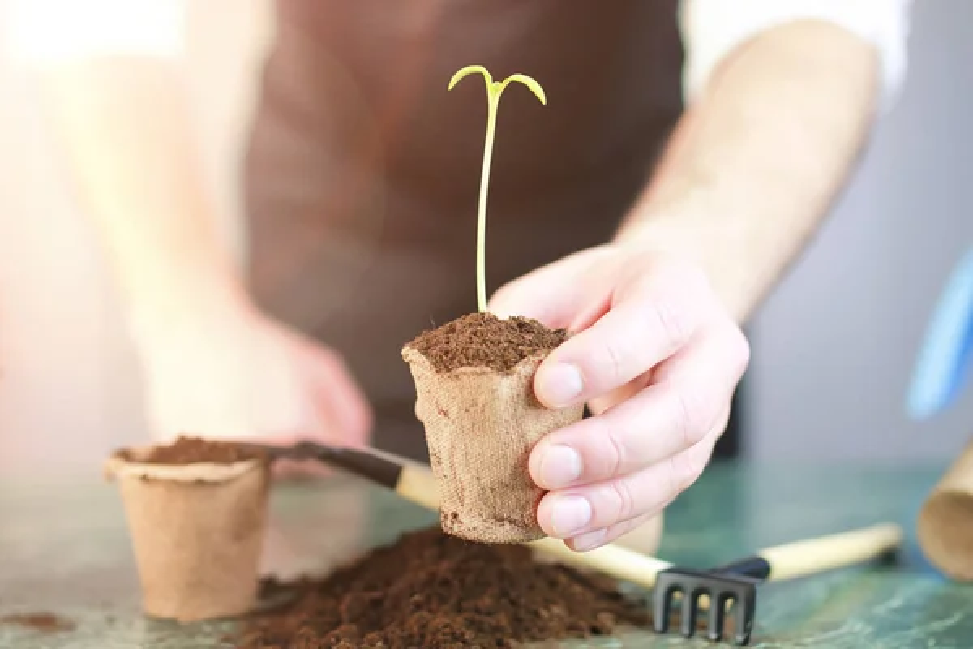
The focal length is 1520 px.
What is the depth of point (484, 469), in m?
0.509
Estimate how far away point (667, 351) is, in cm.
52.1
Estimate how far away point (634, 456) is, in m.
0.506
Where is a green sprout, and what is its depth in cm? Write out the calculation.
Pixel: (488, 156)
Opposite edges: (479, 305), (488, 72)
Size in the image = √((488 − 479)² + (305 − 72)²) = 233 px
Actual size ≈ 8.0 cm
Depth = focal length × actual size ÷ size in the image = 1520 × 8.0 ÷ 233 = 52.2 cm
